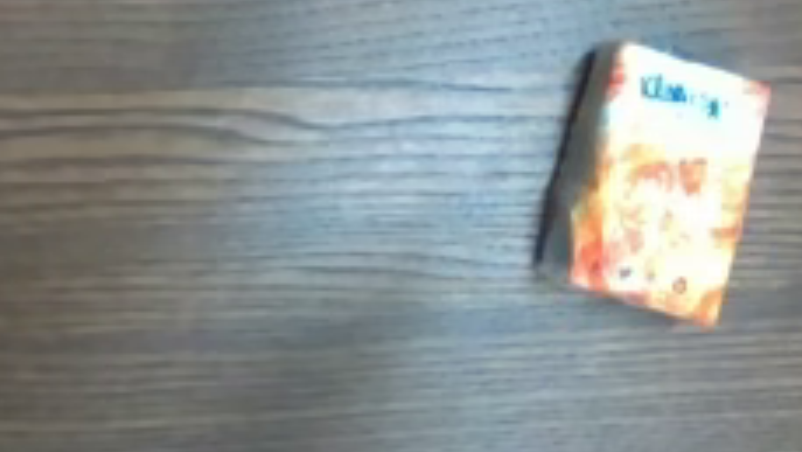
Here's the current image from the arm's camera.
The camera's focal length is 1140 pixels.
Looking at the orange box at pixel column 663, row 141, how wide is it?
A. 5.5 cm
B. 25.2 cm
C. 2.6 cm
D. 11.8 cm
A

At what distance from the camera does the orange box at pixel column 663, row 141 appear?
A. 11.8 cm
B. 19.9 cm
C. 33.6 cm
C

